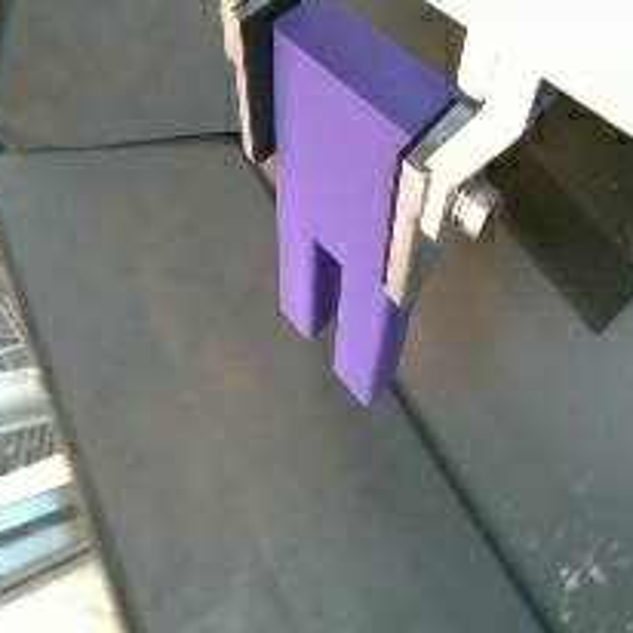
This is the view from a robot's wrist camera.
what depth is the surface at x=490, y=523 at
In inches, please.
12.4

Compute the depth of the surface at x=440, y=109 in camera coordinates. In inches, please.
4.6

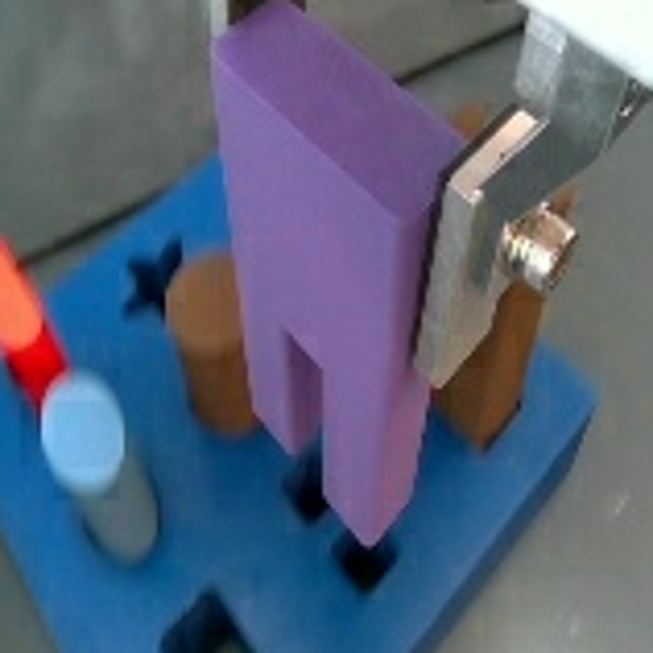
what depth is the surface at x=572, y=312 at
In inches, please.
15.0

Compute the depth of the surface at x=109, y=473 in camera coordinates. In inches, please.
9.1

